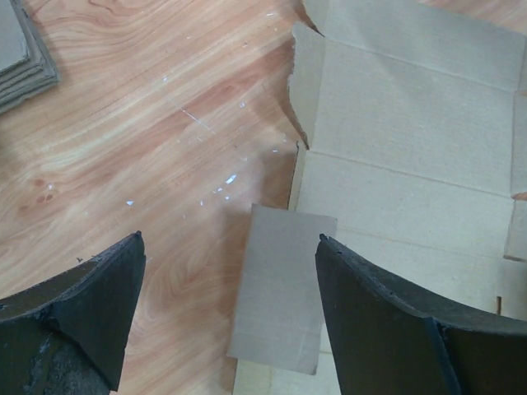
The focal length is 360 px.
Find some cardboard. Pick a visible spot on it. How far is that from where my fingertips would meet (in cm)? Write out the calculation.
Where the fingertips would meet: pixel (230, 242), depth ≈ 14.9 cm
Cardboard: pixel (279, 318), depth ≈ 19.6 cm
Forward = object depth - fingertip depth = 19.6 - 14.9 = 4.7 cm
Right of the fingertips ≈ 2.7 cm
Down from the fingertips ≈ 4.8 cm
Total distance = sqrt(forward^2 + right^2 + down^2) = sqrt(4.7^2 + 2.7^2 + 4.8^2) = 7.2 cm
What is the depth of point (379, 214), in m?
0.27
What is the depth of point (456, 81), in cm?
28.8
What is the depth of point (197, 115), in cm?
24.9
